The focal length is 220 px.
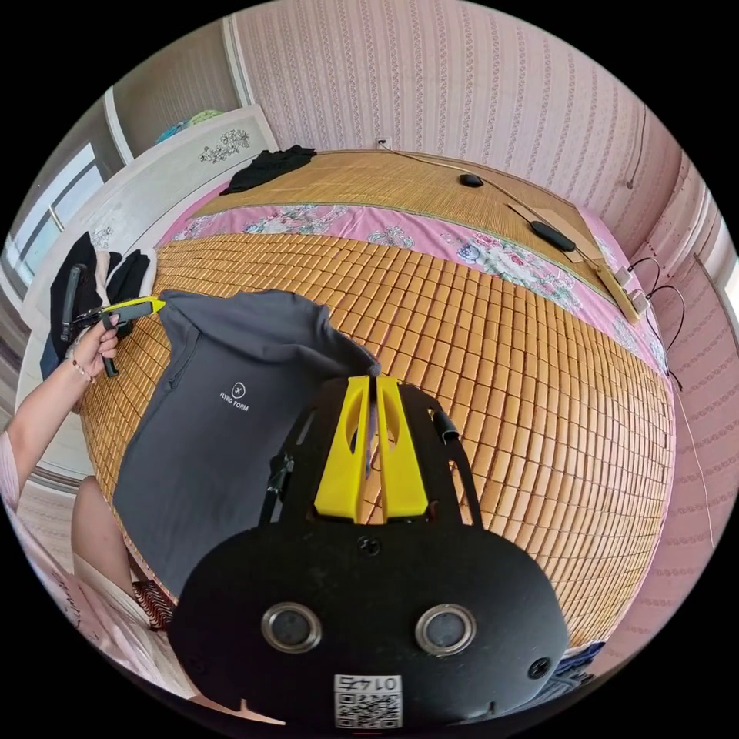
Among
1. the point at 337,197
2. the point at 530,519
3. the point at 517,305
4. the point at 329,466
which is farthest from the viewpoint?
the point at 337,197

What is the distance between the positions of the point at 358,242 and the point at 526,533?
57.8cm

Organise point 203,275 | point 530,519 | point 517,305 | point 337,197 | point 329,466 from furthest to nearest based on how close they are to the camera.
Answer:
point 337,197 > point 203,275 > point 517,305 > point 530,519 > point 329,466

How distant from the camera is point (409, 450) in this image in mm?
75

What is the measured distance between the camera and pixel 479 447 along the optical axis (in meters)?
0.237

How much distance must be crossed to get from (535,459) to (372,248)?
460mm

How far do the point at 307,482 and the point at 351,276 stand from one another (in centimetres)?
36.8

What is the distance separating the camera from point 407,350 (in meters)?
0.294

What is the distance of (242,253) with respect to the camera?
44.4 cm

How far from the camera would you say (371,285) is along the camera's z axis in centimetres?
34.8

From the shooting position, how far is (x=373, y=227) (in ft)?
1.400

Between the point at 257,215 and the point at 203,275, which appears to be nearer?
the point at 203,275

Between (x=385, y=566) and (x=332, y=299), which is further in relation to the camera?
(x=332, y=299)

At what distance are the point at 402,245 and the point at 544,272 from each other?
32.6 cm

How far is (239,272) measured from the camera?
16.01 inches

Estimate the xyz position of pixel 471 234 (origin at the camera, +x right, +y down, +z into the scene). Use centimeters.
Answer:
(23.3, -33.4, 40.5)

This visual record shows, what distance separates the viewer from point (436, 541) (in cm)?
4.4

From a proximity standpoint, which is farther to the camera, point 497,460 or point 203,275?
point 203,275

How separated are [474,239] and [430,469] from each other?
1.706 feet

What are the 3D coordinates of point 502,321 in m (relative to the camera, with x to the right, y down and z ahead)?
(0.212, -0.091, 0.304)

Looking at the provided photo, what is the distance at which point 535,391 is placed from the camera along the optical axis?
0.840 feet

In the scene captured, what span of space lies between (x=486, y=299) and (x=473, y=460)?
0.855 ft

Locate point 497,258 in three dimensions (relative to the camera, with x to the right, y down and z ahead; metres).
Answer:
(0.268, -0.254, 0.370)
